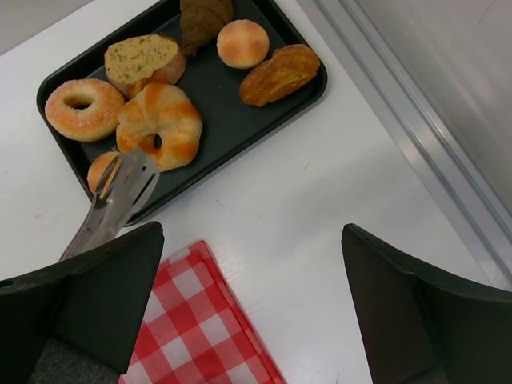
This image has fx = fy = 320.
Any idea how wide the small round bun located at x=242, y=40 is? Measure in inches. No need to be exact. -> 3in
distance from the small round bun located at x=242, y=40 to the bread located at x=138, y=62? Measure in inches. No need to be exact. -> 6in
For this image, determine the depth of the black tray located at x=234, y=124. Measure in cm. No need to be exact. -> 42cm
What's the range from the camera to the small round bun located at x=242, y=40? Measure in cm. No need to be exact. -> 39cm
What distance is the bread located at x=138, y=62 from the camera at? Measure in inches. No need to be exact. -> 16in
